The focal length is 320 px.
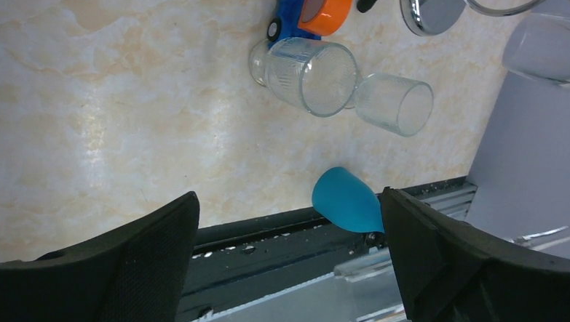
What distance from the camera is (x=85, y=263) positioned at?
0.221 feet

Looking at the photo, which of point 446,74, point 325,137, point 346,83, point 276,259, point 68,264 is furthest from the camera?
point 446,74

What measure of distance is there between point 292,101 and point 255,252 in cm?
27.3

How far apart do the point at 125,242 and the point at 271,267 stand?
0.45 m

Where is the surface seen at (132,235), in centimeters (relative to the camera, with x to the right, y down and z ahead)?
(-4.4, 2.1, 9.2)

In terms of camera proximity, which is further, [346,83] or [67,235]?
[67,235]

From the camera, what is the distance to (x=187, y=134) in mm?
354

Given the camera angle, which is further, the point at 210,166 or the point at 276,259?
the point at 276,259

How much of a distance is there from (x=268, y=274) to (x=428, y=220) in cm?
44.5

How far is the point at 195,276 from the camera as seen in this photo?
436 millimetres

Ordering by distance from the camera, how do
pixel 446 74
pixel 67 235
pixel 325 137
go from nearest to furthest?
pixel 67 235 → pixel 325 137 → pixel 446 74

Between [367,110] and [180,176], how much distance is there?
239 mm

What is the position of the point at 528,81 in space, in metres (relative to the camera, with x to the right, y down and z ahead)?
(0.553, -0.181, 0.686)

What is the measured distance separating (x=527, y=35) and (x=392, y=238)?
29.8 centimetres

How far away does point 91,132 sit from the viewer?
30.4 centimetres

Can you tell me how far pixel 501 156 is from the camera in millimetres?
764

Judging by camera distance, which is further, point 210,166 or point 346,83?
point 210,166

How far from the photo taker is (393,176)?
598 mm

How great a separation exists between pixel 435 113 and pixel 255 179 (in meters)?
0.39

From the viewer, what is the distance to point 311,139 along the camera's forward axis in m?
0.45

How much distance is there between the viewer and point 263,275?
1.654 feet

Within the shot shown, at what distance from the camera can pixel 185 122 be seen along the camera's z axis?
1.140 feet

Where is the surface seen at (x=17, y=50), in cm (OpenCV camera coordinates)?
(-21.3, -8.9, 25.4)
